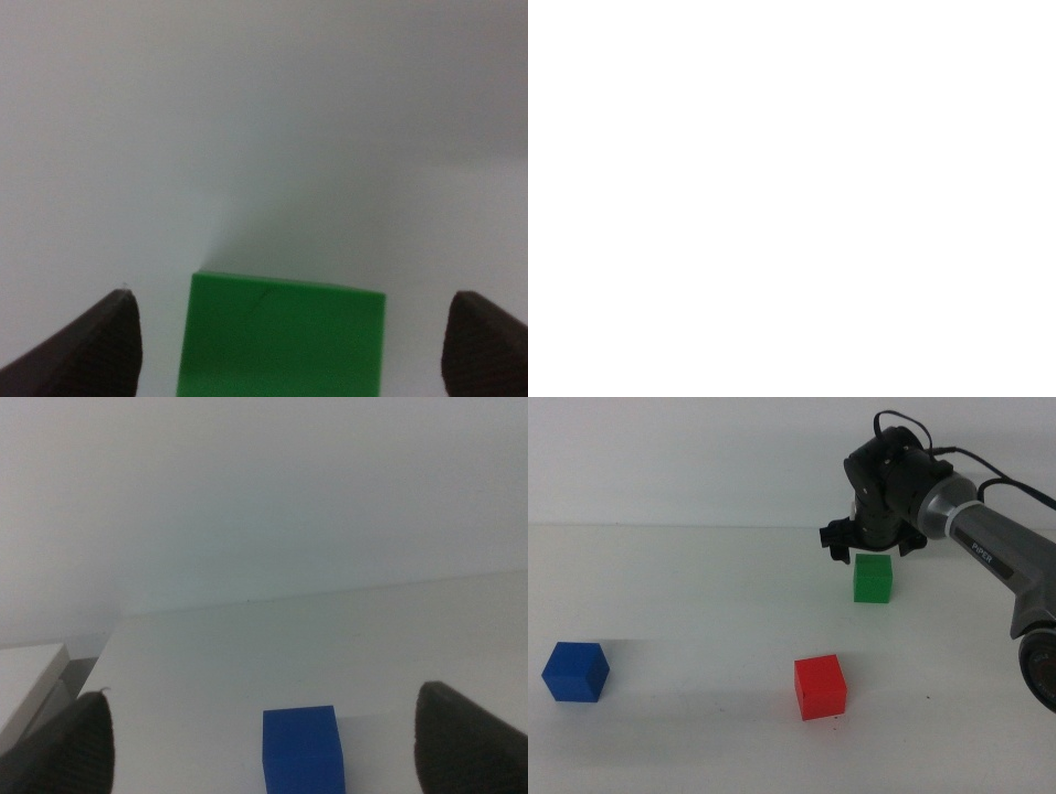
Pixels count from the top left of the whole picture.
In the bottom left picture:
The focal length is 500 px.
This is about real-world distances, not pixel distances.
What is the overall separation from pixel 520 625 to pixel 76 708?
50.4 centimetres

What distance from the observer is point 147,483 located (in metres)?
0.581

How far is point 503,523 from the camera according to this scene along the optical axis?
0.605 meters

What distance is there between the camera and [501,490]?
588 mm

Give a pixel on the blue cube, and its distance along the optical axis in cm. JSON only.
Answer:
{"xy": [302, 749], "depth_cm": 31.8}

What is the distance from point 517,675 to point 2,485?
580mm

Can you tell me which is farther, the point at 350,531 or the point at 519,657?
the point at 350,531

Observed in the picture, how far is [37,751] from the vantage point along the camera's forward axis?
0.087m

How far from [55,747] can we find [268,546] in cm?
53.4

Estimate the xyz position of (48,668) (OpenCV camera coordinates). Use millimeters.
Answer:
(-241, 82, 555)

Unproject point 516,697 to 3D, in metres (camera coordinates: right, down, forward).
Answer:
(0.205, 0.083, 0.411)

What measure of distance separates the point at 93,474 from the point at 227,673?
28.2cm

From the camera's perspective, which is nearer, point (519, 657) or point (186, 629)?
point (519, 657)

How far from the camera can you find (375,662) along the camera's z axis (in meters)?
0.483

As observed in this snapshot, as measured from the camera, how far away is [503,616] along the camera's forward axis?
53.2 centimetres

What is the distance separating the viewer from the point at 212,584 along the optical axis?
63.5 cm

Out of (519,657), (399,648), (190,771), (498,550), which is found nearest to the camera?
(190,771)

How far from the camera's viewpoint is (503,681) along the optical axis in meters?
0.432
